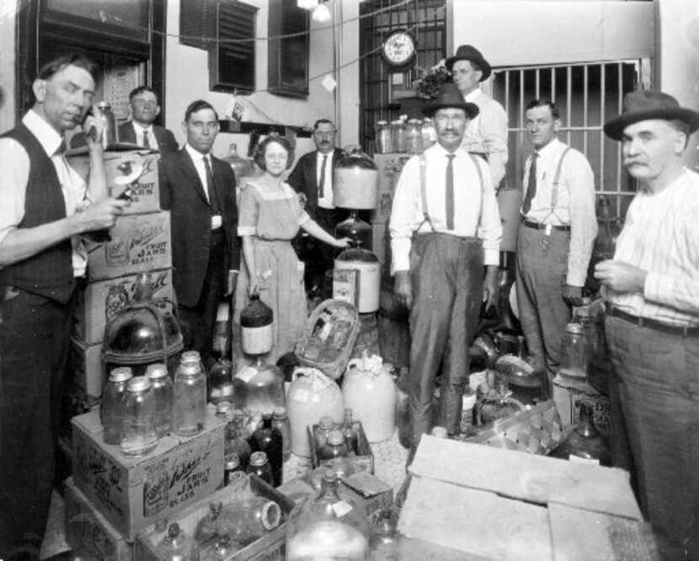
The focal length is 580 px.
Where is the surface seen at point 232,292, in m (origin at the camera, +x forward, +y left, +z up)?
(4.46, 0.90, -0.09)

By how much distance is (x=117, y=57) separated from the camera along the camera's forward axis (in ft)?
16.8

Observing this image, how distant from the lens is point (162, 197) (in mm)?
3936

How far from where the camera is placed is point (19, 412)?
234 cm

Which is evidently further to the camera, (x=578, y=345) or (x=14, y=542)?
(x=578, y=345)

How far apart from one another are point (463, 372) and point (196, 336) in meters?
1.96

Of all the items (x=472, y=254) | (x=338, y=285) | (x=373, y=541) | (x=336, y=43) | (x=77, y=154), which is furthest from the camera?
(x=336, y=43)

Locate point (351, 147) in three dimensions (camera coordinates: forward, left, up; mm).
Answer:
(5691, -21, 1302)

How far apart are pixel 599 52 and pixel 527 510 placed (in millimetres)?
6147

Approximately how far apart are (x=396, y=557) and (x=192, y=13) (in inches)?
227

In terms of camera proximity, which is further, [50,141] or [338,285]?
[338,285]

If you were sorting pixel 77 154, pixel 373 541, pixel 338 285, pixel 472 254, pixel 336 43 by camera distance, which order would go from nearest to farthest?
pixel 373 541, pixel 77 154, pixel 472 254, pixel 338 285, pixel 336 43

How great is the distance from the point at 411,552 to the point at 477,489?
25 cm

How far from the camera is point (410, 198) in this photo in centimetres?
345

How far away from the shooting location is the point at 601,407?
3195mm

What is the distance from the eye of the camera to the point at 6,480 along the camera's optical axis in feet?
7.70

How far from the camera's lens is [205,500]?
2.29 m

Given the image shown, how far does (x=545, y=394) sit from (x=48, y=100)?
3.58m

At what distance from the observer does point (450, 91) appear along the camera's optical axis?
11.4 ft

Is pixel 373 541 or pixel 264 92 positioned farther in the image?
pixel 264 92

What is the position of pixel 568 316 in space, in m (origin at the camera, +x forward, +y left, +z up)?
(4.06, -1.54, -0.25)

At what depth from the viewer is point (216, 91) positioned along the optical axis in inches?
241

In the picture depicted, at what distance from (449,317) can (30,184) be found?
7.24ft
